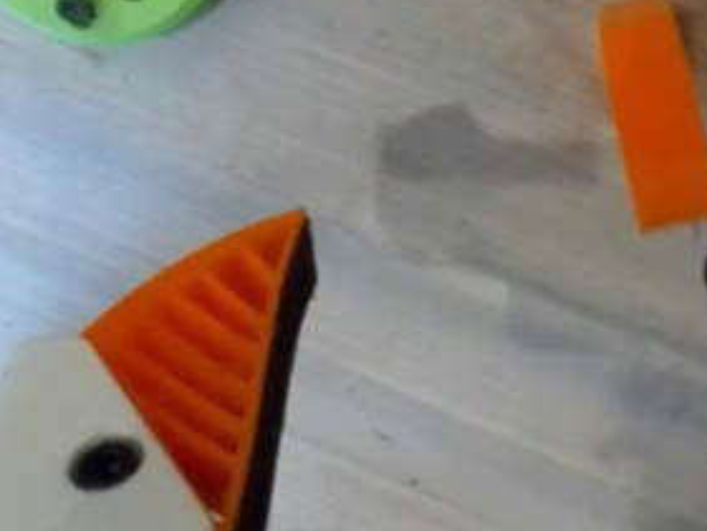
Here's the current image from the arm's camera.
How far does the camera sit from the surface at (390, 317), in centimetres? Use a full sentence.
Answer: The estimated depth of the surface at (390, 317) from the camera is 32.0 cm.
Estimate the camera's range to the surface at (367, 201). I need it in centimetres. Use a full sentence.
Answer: Along the camera's viewing axis, the surface at (367, 201) is 30.5 cm out.
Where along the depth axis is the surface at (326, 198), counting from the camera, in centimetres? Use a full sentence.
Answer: In this image, the depth of the surface at (326, 198) is roughly 30.8 cm.
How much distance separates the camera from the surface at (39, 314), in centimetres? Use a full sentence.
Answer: The distance from the camera to the surface at (39, 314) is 35.5 cm.
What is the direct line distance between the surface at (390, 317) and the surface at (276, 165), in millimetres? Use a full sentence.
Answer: The distance separating the surface at (390, 317) and the surface at (276, 165) is roughly 64 mm.
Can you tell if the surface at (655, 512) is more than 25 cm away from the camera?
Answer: yes
